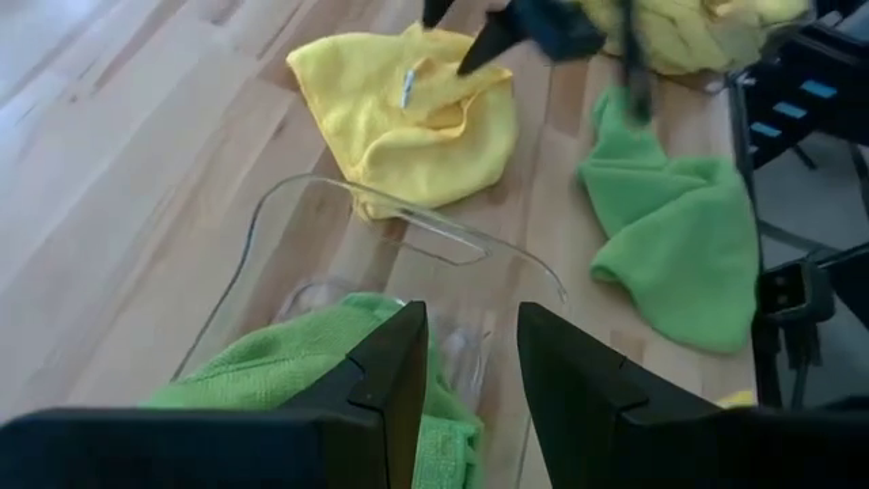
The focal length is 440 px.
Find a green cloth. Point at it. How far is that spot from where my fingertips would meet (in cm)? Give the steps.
Where the fingertips would meet: pixel (478, 325), depth ≈ 11.0 cm
Green cloth: pixel (671, 203), depth ≈ 37.2 cm
Forward = object depth - fingertip depth = 37.2 - 11.0 = 26.2 cm
Right of the fingertips ≈ 18.8 cm
Down from the fingertips ≈ -5.7 cm
Total distance = √(forward² + right² + down²) = √(26.2² + 18.8² + (-5.7)²) = 32.7 cm
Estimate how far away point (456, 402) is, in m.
0.215
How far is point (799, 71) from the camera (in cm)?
62.1
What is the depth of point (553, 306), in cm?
35.3
